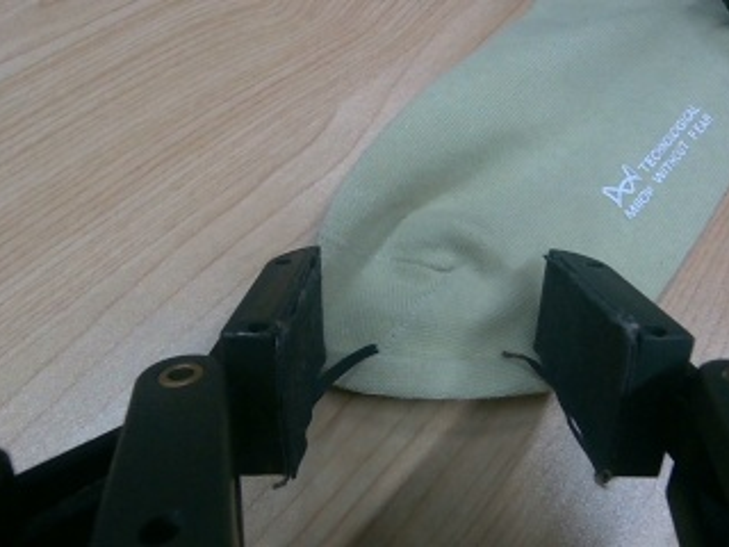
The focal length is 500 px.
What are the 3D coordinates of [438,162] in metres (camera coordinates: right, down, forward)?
(0.016, -0.024, 0.107)

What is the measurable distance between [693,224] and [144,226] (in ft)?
0.444

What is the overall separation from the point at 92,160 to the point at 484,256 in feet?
0.342

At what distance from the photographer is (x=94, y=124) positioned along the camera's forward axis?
13.7cm

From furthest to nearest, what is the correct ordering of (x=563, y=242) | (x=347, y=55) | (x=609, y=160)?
(x=347, y=55) → (x=609, y=160) → (x=563, y=242)

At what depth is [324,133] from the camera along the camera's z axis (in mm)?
134

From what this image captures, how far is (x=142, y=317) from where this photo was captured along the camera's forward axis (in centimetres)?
11.3

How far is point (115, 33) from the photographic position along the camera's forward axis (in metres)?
0.152

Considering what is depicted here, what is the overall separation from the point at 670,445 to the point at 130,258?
0.378 feet

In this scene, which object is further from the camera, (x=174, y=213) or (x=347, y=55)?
(x=347, y=55)

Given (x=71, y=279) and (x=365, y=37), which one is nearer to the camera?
(x=71, y=279)

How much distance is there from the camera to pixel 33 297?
11.6 cm

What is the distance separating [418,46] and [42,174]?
0.109 meters

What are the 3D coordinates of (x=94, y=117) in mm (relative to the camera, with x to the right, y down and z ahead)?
(-74, -43, 138)

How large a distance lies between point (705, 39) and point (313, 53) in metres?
0.116

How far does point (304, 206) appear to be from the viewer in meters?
0.124

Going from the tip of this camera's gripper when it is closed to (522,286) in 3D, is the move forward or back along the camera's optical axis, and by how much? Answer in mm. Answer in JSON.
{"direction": "back", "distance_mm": 18}

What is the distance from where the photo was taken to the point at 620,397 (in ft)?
0.222

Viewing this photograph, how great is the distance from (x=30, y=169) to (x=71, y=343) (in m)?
0.052

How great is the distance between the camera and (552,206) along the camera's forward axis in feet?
0.335

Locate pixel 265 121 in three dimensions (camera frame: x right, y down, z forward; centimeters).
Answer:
(-2.7, -4.1, 13.6)

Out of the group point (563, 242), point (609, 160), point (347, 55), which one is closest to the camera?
point (563, 242)

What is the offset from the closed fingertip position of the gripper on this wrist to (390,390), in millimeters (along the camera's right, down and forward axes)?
(-9, 17, -10)

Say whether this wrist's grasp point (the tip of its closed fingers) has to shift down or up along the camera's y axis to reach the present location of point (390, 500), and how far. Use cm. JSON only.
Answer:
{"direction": "down", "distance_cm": 3.6}

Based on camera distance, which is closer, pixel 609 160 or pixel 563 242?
pixel 563 242

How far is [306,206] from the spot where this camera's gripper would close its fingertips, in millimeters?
40

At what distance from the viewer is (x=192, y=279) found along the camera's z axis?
11.7cm
